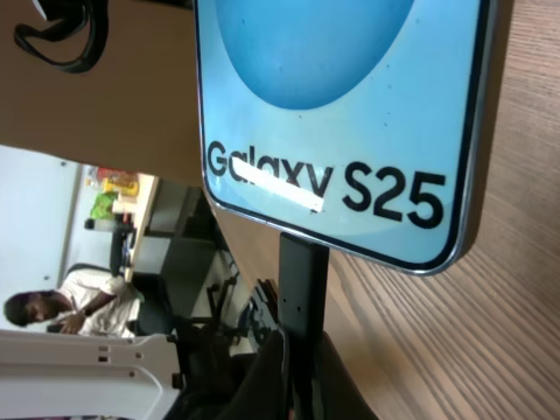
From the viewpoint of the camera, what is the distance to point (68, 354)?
0.310m

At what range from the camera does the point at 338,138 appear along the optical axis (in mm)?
67

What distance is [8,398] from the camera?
275 mm

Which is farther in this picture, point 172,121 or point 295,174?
point 172,121

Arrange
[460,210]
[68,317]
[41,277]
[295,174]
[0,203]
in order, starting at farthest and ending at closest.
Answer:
1. [41,277]
2. [0,203]
3. [68,317]
4. [295,174]
5. [460,210]

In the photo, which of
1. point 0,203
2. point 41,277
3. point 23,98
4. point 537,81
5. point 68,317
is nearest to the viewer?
point 537,81

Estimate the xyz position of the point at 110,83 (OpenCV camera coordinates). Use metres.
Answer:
(-0.320, -0.240, 0.730)

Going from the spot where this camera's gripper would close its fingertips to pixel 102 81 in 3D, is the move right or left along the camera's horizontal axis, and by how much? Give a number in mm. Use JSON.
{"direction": "left", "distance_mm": 338}

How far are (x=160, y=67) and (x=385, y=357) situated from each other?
0.657 metres

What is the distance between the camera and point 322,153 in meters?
0.070

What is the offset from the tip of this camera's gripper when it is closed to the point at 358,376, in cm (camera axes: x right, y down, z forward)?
(7.4, 13.2, 28.0)

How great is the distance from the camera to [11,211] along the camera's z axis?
2.411m

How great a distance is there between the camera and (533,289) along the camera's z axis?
24.2 cm

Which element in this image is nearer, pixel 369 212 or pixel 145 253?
pixel 369 212

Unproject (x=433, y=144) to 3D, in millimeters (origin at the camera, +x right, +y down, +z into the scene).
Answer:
(23, -10, 54)

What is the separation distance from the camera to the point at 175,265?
268.8 centimetres

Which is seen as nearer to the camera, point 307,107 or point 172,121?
point 307,107

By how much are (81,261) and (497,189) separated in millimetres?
2894

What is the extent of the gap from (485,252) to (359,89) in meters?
0.261

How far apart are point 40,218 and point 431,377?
2.735m

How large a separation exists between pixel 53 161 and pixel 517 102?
8.557ft

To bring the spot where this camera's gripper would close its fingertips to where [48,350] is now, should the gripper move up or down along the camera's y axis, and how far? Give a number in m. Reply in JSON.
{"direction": "down", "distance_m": 0.076}

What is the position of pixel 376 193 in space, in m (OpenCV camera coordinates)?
(0.016, -0.003, 0.063)

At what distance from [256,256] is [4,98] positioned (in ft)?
1.766

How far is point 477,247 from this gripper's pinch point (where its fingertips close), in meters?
0.238

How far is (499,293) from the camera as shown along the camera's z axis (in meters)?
0.262

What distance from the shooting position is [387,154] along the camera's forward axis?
0.060m
